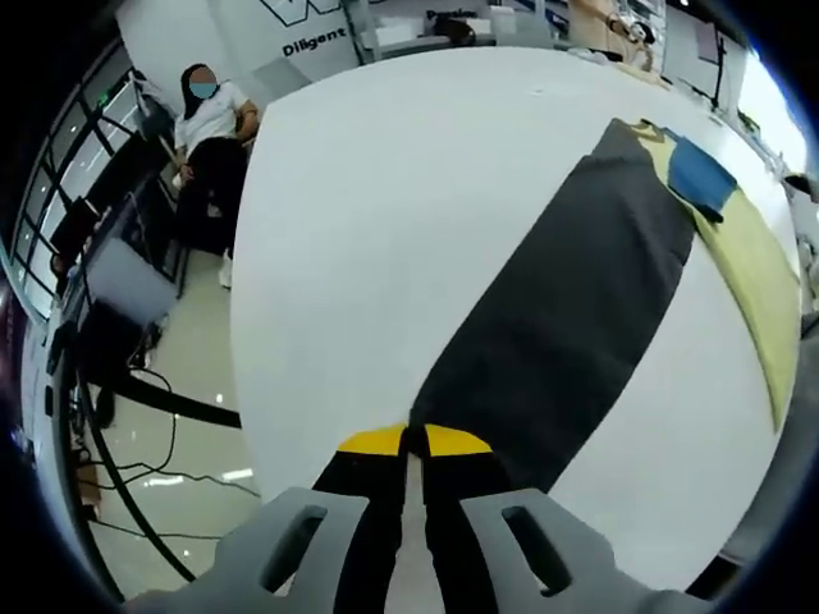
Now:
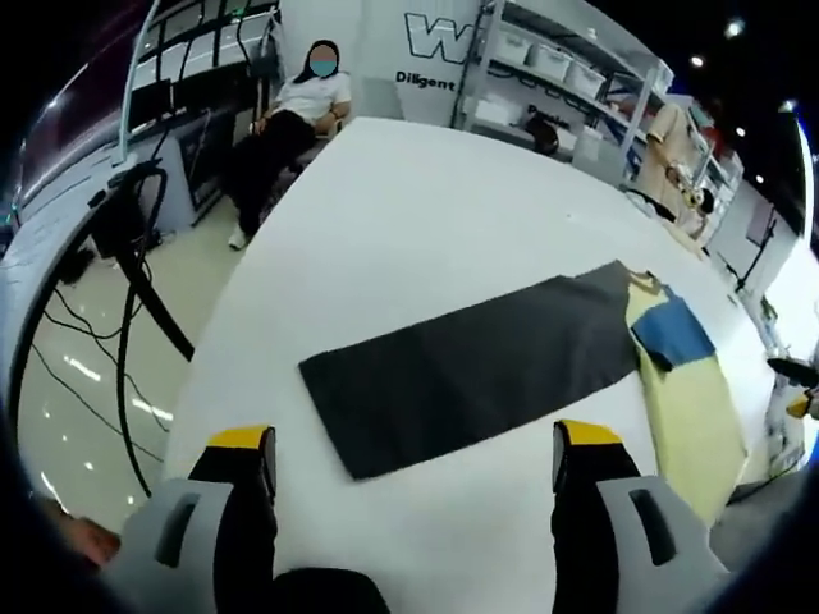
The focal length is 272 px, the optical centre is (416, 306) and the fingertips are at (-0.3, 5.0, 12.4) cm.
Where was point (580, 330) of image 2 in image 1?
[634, 210]
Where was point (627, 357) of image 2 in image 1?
[683, 221]
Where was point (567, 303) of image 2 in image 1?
[606, 185]
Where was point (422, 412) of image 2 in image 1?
[550, 396]
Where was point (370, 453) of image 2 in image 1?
[529, 476]
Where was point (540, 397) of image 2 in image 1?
[643, 308]
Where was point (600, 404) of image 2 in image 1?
[690, 286]
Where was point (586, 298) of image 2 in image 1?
[617, 171]
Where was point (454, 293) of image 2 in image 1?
[498, 227]
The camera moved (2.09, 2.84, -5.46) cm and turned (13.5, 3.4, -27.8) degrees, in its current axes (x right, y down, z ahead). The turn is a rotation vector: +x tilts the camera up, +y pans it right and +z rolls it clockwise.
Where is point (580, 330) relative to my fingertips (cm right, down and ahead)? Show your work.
Match in image 1: (634, 210)
Lens distortion: large, but it has little effect on this depth
With the camera's turn undone = (634, 210) rotated by (-13.5, -3.4, 27.8) degrees = (611, 379)
Parallax in y = 379 - 330 = 49 px
Pixels from centre = 379 - 306 = 73 px
Depth = (focal length * move down - pixels from centre * move ahead) / parallax = (272 * 2.84 - 73 * (-5.46)) / 49 = (772.48 - (-398.58)) / 49 = 1171.06 / 49 = 23.9 cm
Right of the camera: about 16.6 cm
Down from the camera: about 2.4 cm
From the fingertips = (right, down, depth) - fingertips = (16.6, 2.4, 23.9) - (-0.3, 5.0, 12.4) = (16.9, -2.6, 11.5) cm
Would the fingertips close on that exact spot? no
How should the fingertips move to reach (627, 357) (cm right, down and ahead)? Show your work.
Match in image 1: (683, 221)
Lens distortion: too large to triangulate
Depth by eye: about 22.3 cm
Right of the camera: about 22.7 cm
Down from the camera: about 5.4 cm
From the fingertips = (right, down, depth) - fingertips = (22.7, 5.4, 22.3) - (-0.3, 5.0, 12.4) = (23.0, 0.4, 9.9) cm
Would the fingertips close on that exact spot? no
